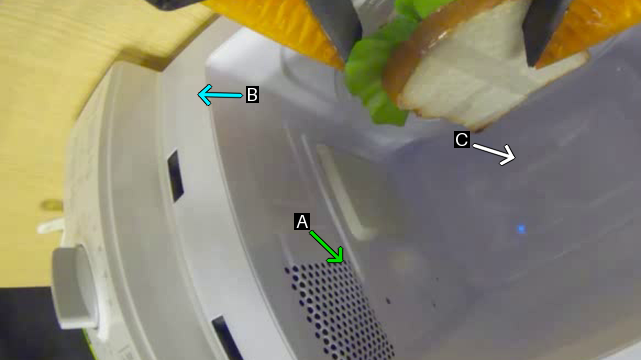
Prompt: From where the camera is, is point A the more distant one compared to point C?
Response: no

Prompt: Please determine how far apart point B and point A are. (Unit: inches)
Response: 4.3

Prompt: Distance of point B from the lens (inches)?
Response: 6.1

